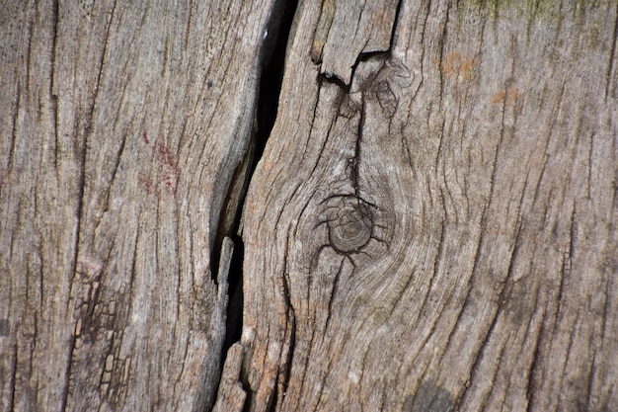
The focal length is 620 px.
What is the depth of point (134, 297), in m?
0.28
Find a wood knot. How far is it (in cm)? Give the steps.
Position in the image: (348, 223)
Opposite edges: (347, 195), (351, 251)
Size in the image = √((351 - 347)² + (251 - 195)²) = 56 px
Physical size ≈ 2.5 cm
Depth = focal length · physical size / size in the image = 620 · 2.5 / 56 = 27.7 cm
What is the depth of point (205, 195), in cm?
27.8
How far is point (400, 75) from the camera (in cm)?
27.2
